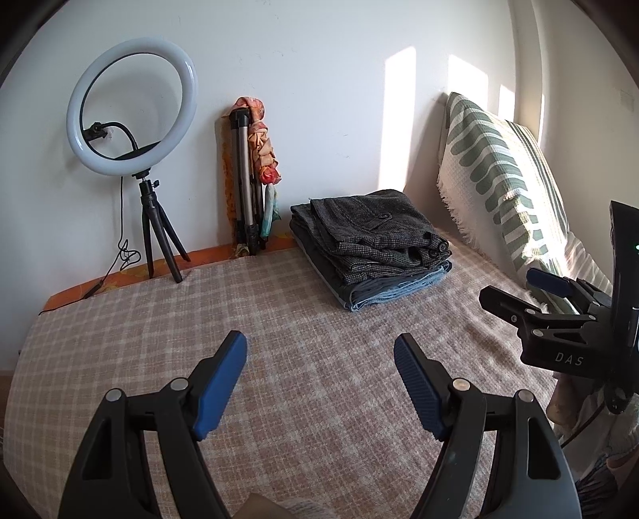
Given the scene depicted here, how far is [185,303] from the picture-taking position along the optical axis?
0.375 m

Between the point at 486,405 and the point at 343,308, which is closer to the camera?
the point at 486,405

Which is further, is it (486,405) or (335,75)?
(335,75)

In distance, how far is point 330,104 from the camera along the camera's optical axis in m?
0.466

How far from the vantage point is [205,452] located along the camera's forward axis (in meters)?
0.180

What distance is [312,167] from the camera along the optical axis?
53.4 centimetres

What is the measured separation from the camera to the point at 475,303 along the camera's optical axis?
15.07 inches

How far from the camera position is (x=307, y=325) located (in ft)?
1.145

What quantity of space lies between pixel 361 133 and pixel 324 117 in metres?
0.104

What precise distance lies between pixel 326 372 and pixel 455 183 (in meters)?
0.577

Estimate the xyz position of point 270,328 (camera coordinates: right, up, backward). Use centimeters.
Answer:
(-7.1, -10.0, -34.2)

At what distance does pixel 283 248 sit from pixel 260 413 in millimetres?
356

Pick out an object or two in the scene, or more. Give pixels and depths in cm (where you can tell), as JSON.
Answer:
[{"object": "ring light", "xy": [131, 108]}, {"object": "folded tripod", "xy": [246, 184], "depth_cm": 42.7}]

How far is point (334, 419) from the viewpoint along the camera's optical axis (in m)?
0.229

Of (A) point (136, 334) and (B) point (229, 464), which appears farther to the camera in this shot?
(A) point (136, 334)

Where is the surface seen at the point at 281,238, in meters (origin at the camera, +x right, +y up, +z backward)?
(-0.087, 0.048, -0.561)

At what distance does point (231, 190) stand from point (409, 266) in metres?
0.374

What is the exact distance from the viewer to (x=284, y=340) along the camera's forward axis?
1.064 feet
